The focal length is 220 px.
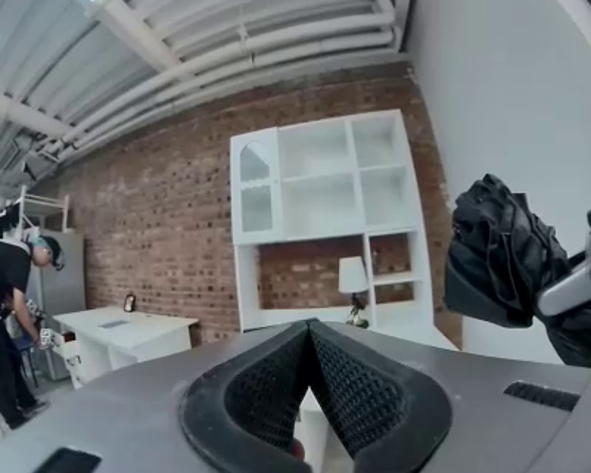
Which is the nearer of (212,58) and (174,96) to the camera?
(212,58)

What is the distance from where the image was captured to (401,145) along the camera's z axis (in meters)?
1.039

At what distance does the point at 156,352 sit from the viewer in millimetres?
1171

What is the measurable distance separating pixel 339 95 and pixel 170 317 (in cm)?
214.9

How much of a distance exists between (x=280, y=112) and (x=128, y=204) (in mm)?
1632

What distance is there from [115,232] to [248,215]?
5.371 ft

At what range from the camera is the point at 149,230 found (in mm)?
1736

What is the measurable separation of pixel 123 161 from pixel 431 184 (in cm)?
275.9

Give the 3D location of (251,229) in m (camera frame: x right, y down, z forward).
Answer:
(-0.238, -0.038, 1.183)

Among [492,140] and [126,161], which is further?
[126,161]

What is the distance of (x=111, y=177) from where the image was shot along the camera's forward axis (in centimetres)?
190.6

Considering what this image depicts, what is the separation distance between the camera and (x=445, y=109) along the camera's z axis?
104.5 cm

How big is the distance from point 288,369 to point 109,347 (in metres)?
1.617

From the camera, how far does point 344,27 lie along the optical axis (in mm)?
977

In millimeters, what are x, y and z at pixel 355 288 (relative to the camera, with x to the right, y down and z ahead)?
(305, 266, 1103)

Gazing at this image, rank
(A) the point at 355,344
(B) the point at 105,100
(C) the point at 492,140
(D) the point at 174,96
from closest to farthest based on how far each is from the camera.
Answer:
(A) the point at 355,344, (C) the point at 492,140, (D) the point at 174,96, (B) the point at 105,100

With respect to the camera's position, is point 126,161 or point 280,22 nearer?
point 280,22

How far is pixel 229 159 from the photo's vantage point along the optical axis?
5.210 ft

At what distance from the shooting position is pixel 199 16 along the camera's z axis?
110.3cm

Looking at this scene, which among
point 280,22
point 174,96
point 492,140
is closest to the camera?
point 492,140

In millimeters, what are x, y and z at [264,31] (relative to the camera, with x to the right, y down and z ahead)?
(-259, -1613, 1327)

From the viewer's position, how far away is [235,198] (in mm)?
1211

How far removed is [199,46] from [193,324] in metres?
2.270
